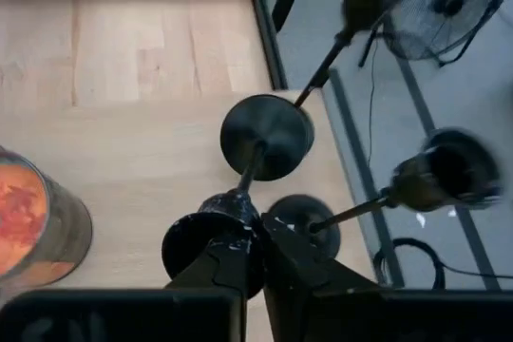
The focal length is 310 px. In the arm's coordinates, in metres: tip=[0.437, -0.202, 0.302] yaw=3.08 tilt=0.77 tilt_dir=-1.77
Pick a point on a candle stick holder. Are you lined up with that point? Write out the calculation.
Candle stick holder: pixel (449, 176)
Where the gripper would land, going straight down: (208, 269)
Gap right in the image ≈ 0.081 m
Gap up in the image ≈ 0.021 m
Image right, in the arm's axes = (cos(yaw), sin(yaw)) = (cos(3.08), sin(3.08)) = (-0.998, 0.062)
Image up, in the arm's axes = (-sin(yaw), cos(yaw)) = (-0.062, -0.998)
Move = gap right × image right + gap up × image up = 0.081 × (-0.998, 0.062) + 0.021 × (-0.062, -0.998) = (-0.082, -0.016) m
Goal = tip + move = (0.437, -0.202) + (-0.082, -0.016) = (0.355, -0.218) m
Distance to move = √((-0.082)² + (-0.016)²) = 0.084 m
Lined up (within 0.02 m)? 0.084 ≥ 0.02, so no
